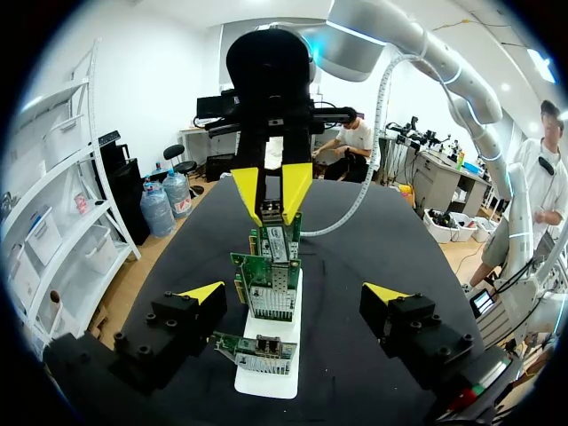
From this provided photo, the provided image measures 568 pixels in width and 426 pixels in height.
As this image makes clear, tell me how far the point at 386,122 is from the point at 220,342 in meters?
3.225

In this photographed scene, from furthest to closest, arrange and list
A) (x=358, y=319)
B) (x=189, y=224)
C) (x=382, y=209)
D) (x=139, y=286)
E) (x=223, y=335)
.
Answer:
1. (x=139, y=286)
2. (x=382, y=209)
3. (x=189, y=224)
4. (x=358, y=319)
5. (x=223, y=335)

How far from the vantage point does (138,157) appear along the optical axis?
4.639 ft

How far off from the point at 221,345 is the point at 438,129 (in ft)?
11.941

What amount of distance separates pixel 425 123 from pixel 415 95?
0.504 meters

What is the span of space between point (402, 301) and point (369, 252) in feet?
1.101

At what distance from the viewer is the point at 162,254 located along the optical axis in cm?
33.2

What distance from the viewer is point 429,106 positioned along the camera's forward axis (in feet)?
6.710

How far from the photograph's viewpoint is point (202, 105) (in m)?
2.255

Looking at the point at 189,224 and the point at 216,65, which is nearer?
the point at 189,224

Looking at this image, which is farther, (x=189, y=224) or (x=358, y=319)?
(x=189, y=224)

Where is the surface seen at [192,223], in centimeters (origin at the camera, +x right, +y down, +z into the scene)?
(-25.6, 1.6, 42.7)

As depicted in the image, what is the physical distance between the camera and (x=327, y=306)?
0.900 ft

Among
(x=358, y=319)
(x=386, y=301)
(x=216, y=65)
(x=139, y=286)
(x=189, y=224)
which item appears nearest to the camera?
(x=386, y=301)

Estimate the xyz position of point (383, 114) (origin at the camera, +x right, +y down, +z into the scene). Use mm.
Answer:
(1450, -1639, 2387)

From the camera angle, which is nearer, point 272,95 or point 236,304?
point 272,95

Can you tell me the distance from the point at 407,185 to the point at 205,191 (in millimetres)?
2316

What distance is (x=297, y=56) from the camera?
4.08 inches

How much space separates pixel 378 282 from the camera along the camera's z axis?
0.313 meters

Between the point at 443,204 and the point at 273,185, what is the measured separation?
197.3cm

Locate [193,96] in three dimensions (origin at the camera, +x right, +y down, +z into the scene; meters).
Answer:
(-1.574, -1.911, 2.188)

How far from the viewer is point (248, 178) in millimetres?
142

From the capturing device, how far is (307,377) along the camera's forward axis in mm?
177
